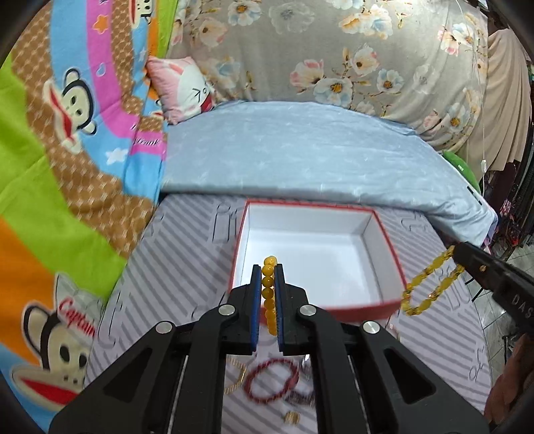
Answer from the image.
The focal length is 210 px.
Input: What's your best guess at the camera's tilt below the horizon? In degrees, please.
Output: roughly 41 deg
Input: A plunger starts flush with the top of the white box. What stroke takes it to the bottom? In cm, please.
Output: roughly 5.9 centimeters
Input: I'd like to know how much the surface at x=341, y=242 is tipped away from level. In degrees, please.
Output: roughly 0 deg
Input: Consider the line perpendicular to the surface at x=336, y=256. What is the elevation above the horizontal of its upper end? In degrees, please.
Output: roughly 89 deg
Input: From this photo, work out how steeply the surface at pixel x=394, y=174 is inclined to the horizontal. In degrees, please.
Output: roughly 1 deg
